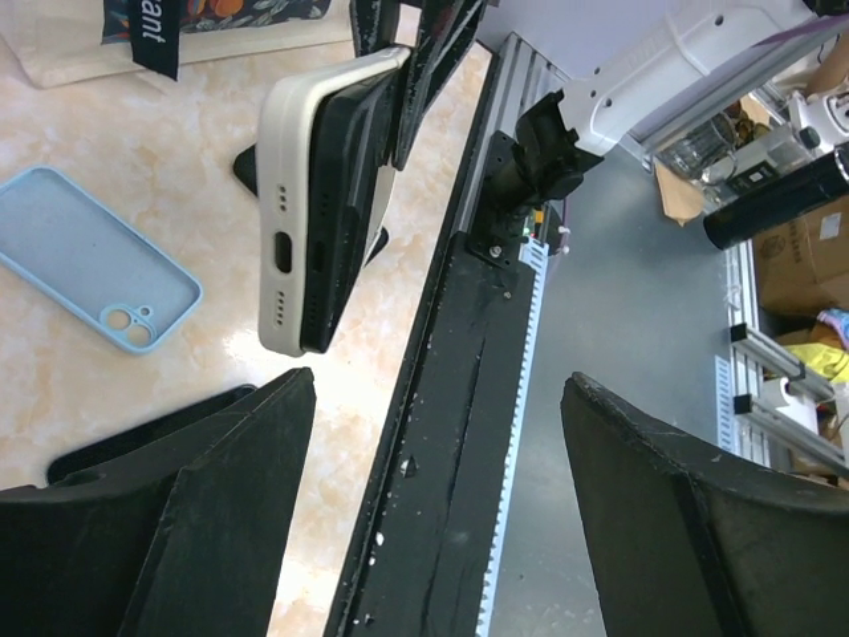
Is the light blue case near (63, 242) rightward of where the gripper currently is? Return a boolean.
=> false
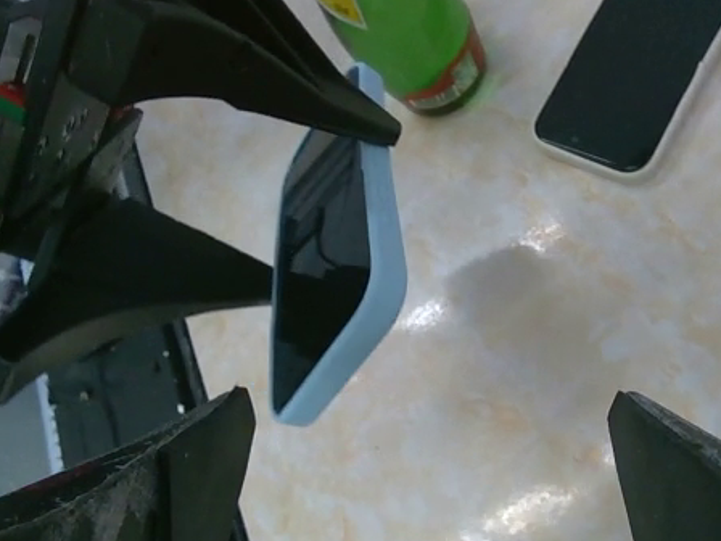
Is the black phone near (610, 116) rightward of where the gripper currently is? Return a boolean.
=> true
